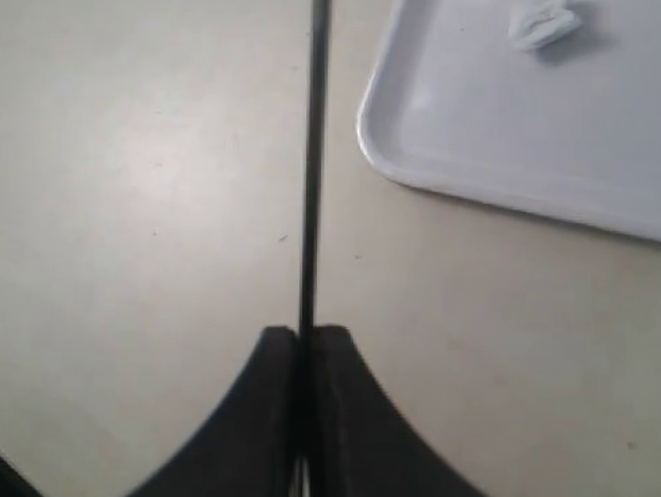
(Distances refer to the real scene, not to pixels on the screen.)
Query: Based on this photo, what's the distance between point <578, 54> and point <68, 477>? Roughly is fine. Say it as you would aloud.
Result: thirty centimetres
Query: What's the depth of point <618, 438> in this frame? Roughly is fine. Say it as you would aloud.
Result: twenty-four centimetres
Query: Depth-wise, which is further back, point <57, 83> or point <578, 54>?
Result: point <57, 83>
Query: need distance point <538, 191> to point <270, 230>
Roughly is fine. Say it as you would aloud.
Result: twelve centimetres
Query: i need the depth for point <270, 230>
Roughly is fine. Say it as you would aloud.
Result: thirty-one centimetres
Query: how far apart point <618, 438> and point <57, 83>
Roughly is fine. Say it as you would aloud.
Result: thirty-six centimetres
